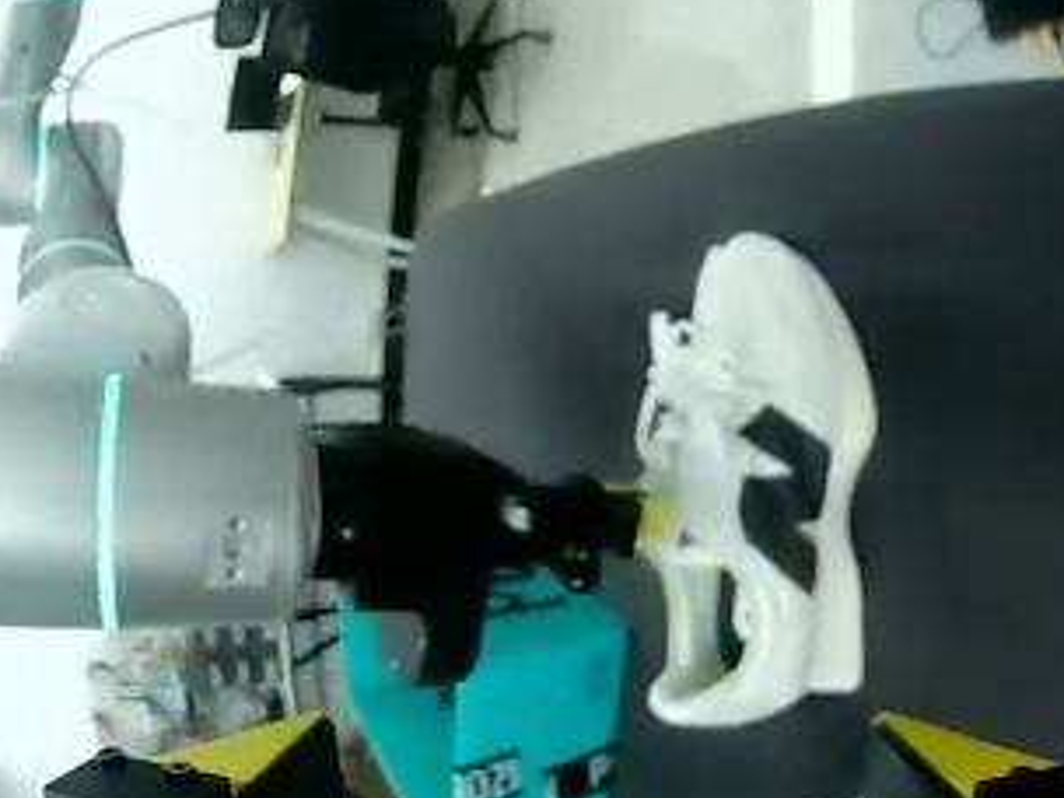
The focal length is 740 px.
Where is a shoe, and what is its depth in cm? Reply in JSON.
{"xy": [757, 418], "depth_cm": 40.4}
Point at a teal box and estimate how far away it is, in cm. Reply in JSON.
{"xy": [502, 761], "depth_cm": 57.8}
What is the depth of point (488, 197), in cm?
84.7
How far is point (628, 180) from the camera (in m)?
0.606
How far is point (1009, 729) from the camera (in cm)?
33.1
